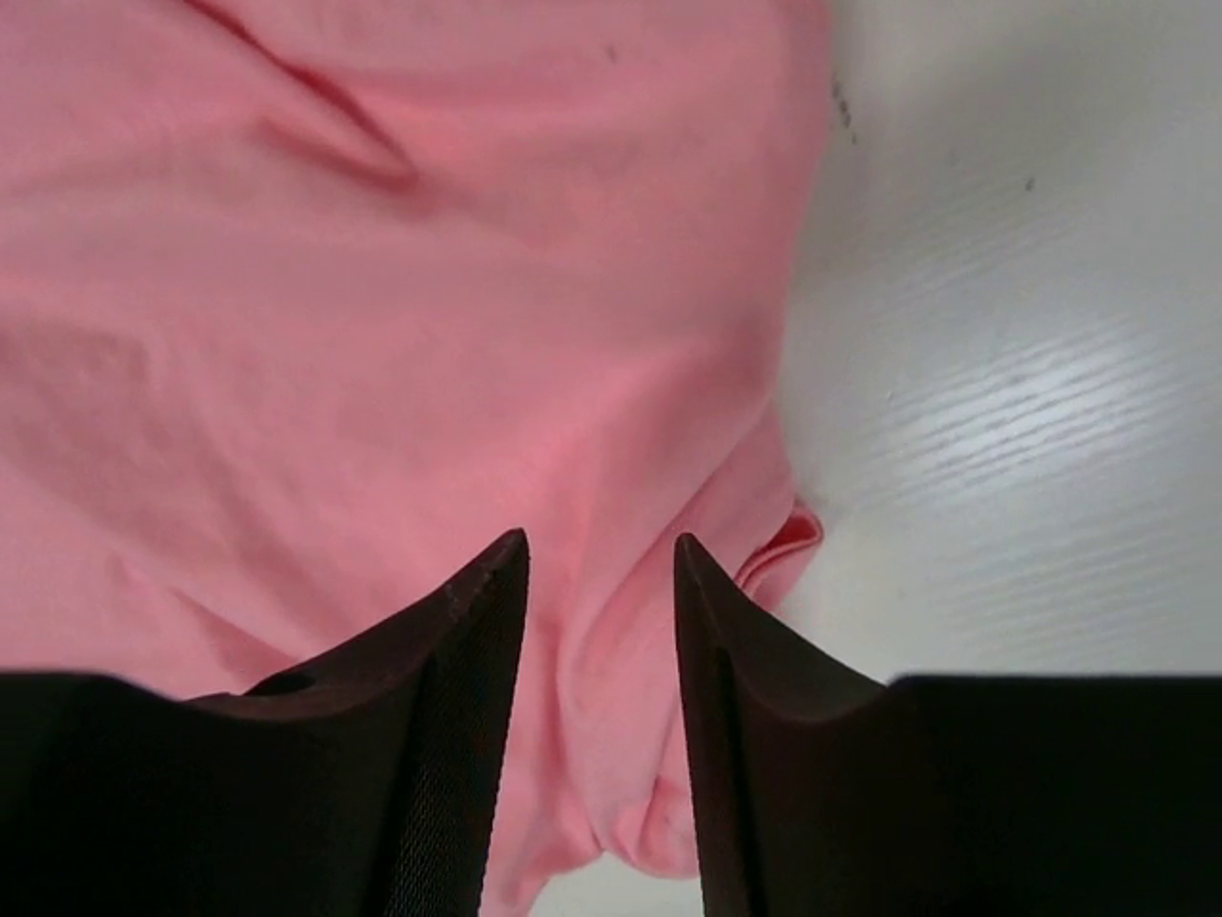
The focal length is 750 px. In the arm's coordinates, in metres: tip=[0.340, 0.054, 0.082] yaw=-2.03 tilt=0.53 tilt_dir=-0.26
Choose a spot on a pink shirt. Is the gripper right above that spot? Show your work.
Pink shirt: pixel (384, 287)
Where the gripper would land: (634, 447)
Error right in the image ≈ -0.069 m
Error up in the image ≈ 0.042 m
Image right, in the arm's axes = (cos(yaw), sin(yaw)) = (cos(-2.03), sin(-2.03)) = (-0.443, -0.896)
Image up, in the arm's axes = (-sin(yaw), cos(yaw)) = (0.896, -0.443)
Move = error right × image right + error up × image up = -0.069 × (-0.443, -0.896) + 0.042 × (0.896, -0.443) = (0.068, 0.043) m
New position = tip + move = (0.340, 0.054) + (0.068, 0.043) = (0.408, 0.097) m
Length of the move = √(0.068² + 0.043²) = 0.080 m
Lined up (within 0.02 m)? 0.080 ≥ 0.02, so no
